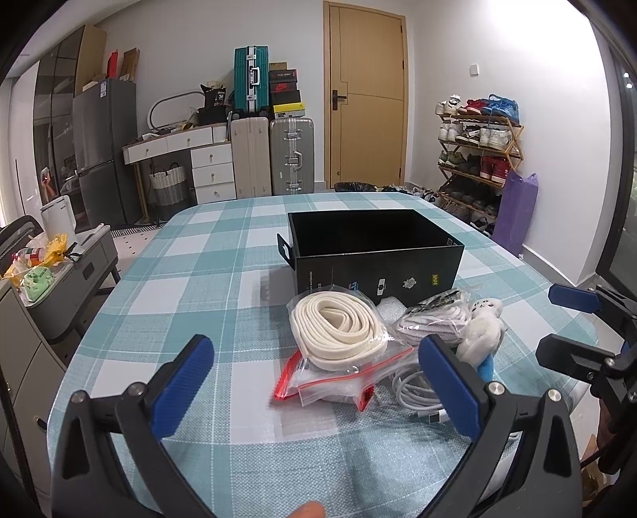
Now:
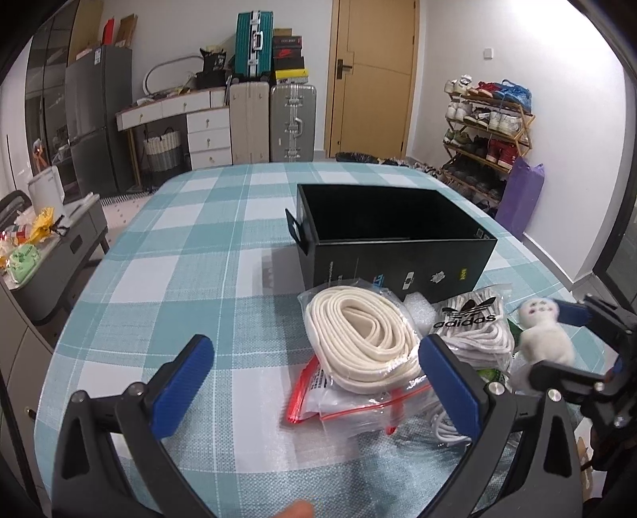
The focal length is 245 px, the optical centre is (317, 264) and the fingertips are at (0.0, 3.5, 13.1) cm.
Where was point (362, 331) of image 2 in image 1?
[335, 323]
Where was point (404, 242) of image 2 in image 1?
[373, 252]
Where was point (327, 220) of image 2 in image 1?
[309, 240]
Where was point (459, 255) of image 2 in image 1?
[429, 262]
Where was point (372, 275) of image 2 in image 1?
[347, 282]
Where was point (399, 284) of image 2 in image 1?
[373, 290]
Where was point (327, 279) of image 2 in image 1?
[309, 287]
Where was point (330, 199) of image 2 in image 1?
[313, 222]
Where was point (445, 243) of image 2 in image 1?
[412, 251]
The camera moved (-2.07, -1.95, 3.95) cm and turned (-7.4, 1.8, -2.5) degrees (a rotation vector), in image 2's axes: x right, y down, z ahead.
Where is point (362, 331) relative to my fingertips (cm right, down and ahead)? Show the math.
In image 1: (335, 323)
Lens distortion: small
Without the rotation = (335, 323) rotated by (7.4, -1.8, 2.5) degrees = (325, 291)
Disparity in y = 291 - 331 = -40 px
Pixels from centre = 291 - 264 = 27 px
Depth = (focal length * move down - pixels from centre * move ahead) / disparity = (245 * (-1.95) - 27 * 3.95) / (-40) = (-477.75 - 106.65) / (-40) = -584.4 / (-40) = 14.6 cm
Right of the camera ~ 2.8 cm
Down from the camera ~ 4.1 cm
From the fingertips = (right, down, depth) - fingertips = (2.8, 4.1, 14.6) - (0.0, 3.5, 13.1) = (2.8, 0.6, 1.5) cm
Is that point where the fingertips would close? maybe
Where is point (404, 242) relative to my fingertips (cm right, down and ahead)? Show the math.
In image 1: (373, 252)
Lens distortion: too large to triangulate
Estimated depth ~ 16.5 cm
Right of the camera ~ 6.2 cm
Down from the camera ~ -1.6 cm
From the fingertips = (right, down, depth) - fingertips = (6.2, -1.6, 16.5) - (0.0, 3.5, 13.1) = (6.2, -5.1, 3.4) cm
Is that point where the fingertips would close? no
